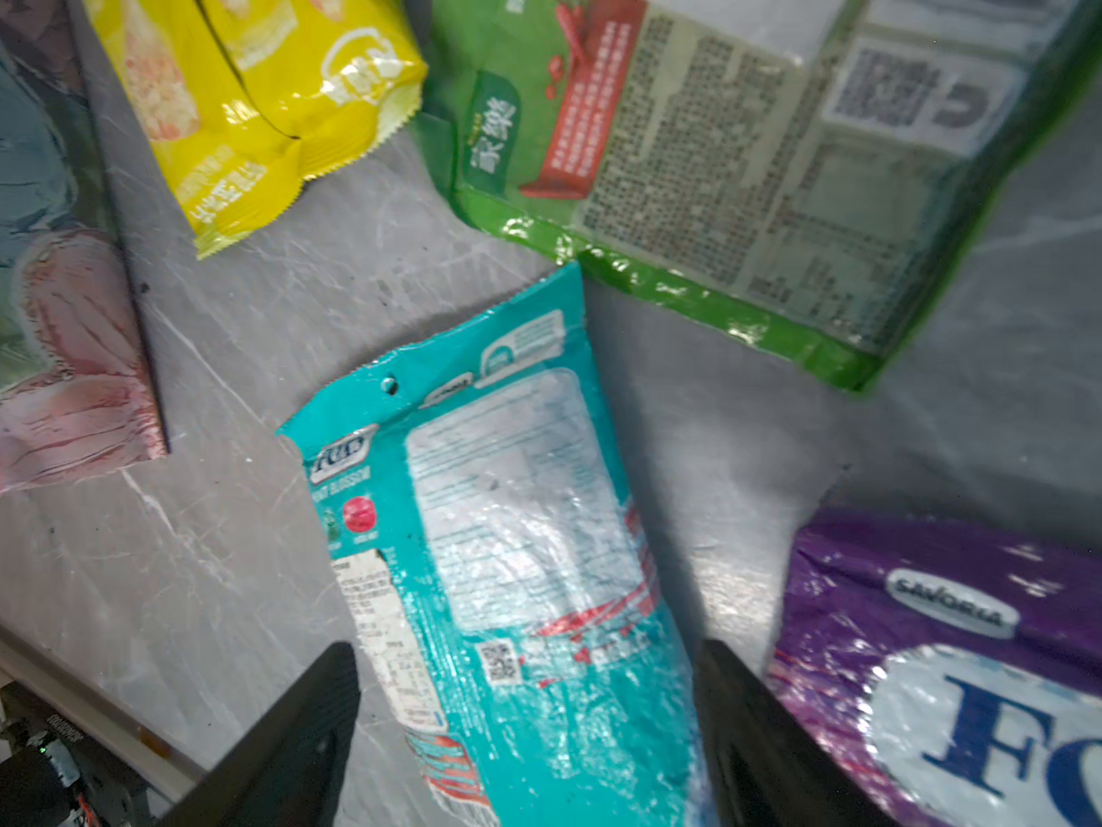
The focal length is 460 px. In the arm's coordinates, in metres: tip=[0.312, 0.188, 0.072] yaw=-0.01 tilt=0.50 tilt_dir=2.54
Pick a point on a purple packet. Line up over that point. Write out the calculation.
Purple packet: pixel (953, 644)
Spot straight below the gripper: (574, 592)
Offset right in the image ≈ 0.083 m
Offset up in the image ≈ 0.000 m
Image right, in the arm's axes = (cos(yaw), sin(yaw)) = (cos(-0.01), sin(-0.01)) = (1.000, -0.010)
Image up, in the arm's axes = (-sin(yaw), cos(yaw)) = (0.010, 1.000)
Move = offset right × image right + offset up × image up = 0.083 × (1.000, -0.010) + 0.000 × (0.010, 1.000) = (0.083, -0.001) m
New position = tip + move = (0.312, 0.188) + (0.083, -0.001) = (0.395, 0.187) m
Length of the move = √(0.083² + (-0.001)²) = 0.083 m
Lined up already (within 0.02 m)? 0.083 ≥ 0.02, so no
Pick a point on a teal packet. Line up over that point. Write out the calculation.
Teal packet: pixel (509, 500)
Spot straight below the gripper: (574, 592)
Offset right in the image ≈ -0.019 m
Offset up in the image ≈ 0.021 m
Image right, in the arm's axes = (cos(yaw), sin(yaw)) = (cos(-0.01), sin(-0.01)) = (1.000, -0.010)
Image up, in the arm's axes = (-sin(yaw), cos(yaw)) = (0.010, 1.000)
Move = offset right × image right + offset up × image up = -0.019 × (1.000, -0.010) + 0.021 × (0.010, 1.000) = (-0.019, 0.021) m
New position = tip + move = (0.312, 0.188) + (-0.019, 0.021) = (0.293, 0.209) m
Length of the move = √((-0.019)² + 0.021²) = 0.028 m
Lined up already (within 0.02 m)? 0.028 ≥ 0.02, so no
